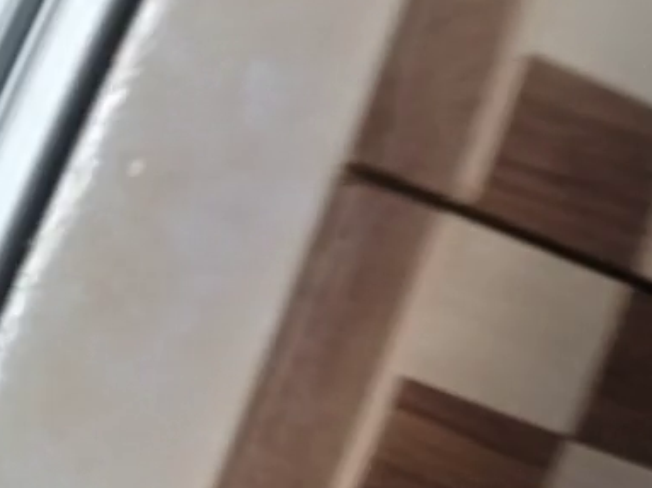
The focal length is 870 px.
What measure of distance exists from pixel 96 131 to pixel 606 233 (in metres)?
0.094

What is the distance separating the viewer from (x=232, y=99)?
0.161 m

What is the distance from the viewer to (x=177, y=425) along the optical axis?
162 millimetres

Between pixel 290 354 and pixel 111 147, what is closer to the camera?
pixel 290 354

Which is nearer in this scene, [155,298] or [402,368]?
[402,368]

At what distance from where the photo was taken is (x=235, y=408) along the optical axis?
0.162 meters

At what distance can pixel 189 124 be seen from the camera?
0.528ft

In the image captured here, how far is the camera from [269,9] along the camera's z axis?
0.161m

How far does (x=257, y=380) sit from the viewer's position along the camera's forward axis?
14.1 centimetres

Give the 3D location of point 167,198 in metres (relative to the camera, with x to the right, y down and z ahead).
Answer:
(-0.030, -0.009, 0.161)

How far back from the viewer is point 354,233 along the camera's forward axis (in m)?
0.138

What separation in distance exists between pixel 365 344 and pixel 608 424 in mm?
43

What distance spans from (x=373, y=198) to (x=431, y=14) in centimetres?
3.2

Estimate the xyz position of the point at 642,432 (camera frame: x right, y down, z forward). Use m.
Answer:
(0.053, 0.032, 0.141)

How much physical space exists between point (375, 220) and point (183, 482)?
0.215 feet

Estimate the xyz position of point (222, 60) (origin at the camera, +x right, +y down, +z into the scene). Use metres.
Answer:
(-0.019, -0.035, 0.161)

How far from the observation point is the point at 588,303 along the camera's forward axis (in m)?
0.140

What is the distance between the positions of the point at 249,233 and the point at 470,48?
0.053 metres

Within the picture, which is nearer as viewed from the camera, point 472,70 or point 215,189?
point 472,70

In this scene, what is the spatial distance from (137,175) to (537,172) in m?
0.073

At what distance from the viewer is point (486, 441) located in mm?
140
